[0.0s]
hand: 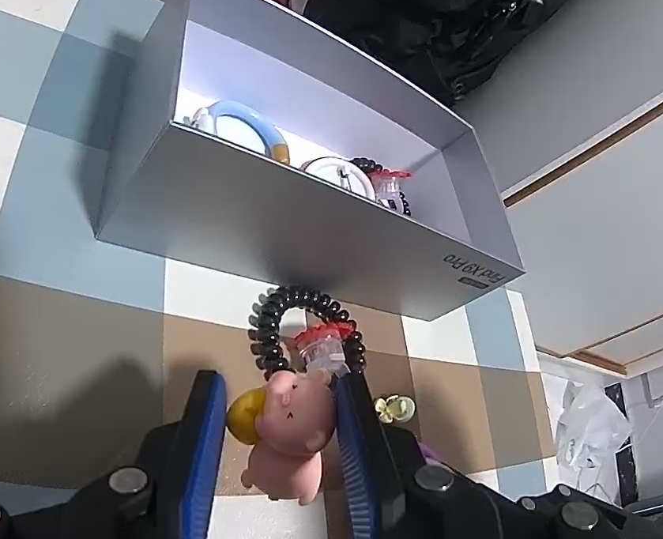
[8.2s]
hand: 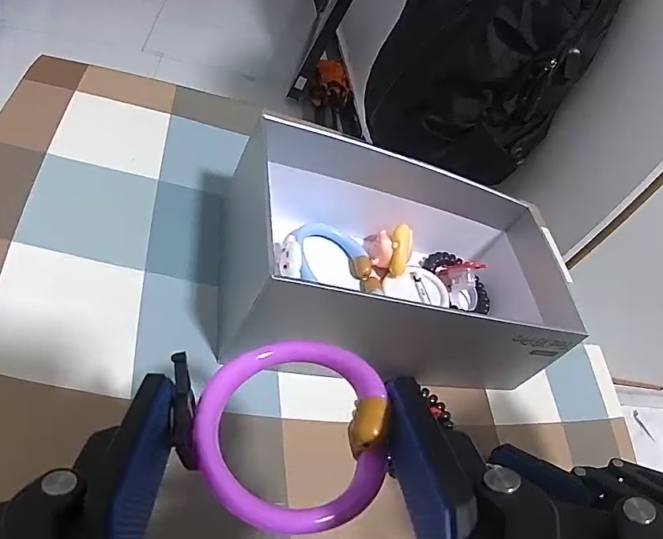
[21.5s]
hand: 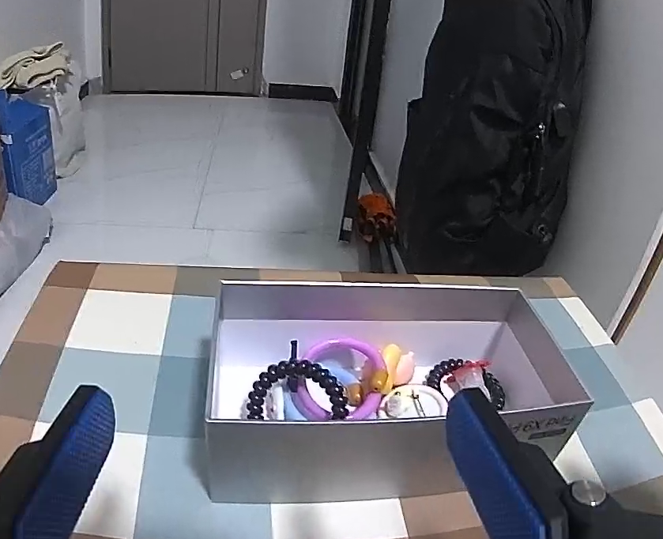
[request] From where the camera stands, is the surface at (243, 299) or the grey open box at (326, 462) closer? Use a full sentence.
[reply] Of the surface at (243, 299) and the grey open box at (326, 462), the lower depth value goes to the grey open box at (326, 462).
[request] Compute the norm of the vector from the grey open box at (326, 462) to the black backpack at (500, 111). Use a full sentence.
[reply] In the real scene, the grey open box at (326, 462) and the black backpack at (500, 111) are separated by 16.8 inches, point to point.
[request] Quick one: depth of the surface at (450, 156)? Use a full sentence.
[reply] From the viewpoint of this photo, the surface at (450, 156) is 22.0 inches away.
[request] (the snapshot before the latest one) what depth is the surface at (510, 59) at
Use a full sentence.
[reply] The range from the camera to the surface at (510, 59) is 18.8 inches.
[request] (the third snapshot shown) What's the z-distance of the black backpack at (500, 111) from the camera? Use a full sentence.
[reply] The camera sees the black backpack at (500, 111) at a depth of 19.2 inches.
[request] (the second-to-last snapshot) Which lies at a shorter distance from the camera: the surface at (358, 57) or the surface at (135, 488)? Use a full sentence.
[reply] Weighing the surface at (358, 57) against the surface at (135, 488) for camera distance, the nearer is the surface at (135, 488).
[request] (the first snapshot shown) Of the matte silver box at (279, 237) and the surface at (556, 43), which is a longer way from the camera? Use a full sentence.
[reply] Ranking the matte silver box at (279, 237) and the surface at (556, 43) by depth, the farther comes out as the surface at (556, 43).
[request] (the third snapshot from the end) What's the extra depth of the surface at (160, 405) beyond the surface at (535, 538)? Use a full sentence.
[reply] The range offset of the surface at (160, 405) beyond the surface at (535, 538) is 3.0 inches.
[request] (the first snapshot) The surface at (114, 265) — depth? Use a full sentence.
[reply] The surface at (114, 265) lies at roughly 6.1 inches from the camera.
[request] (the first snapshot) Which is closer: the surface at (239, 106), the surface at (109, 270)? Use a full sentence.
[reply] Comparing the surface at (239, 106) and the surface at (109, 270), the smaller distance from the camera belongs to the surface at (109, 270).
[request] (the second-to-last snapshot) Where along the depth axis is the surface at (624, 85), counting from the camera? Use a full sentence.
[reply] The surface at (624, 85) sits 18.2 inches from the camera.
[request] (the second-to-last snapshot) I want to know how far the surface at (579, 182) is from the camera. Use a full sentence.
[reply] The surface at (579, 182) sits 20.5 inches from the camera.
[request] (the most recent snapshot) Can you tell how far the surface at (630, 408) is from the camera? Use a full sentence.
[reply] In camera coordinates, the surface at (630, 408) has a depth of 11.4 inches.
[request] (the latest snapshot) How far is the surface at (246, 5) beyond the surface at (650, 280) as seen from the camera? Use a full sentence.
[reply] Taking the surface at (650, 280) as the reference, the surface at (246, 5) is farther away by 66.9 inches.
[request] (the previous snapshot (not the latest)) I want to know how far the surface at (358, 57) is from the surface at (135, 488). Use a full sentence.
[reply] distance from the surface at (358, 57) to the surface at (135, 488) is roughly 51.9 inches
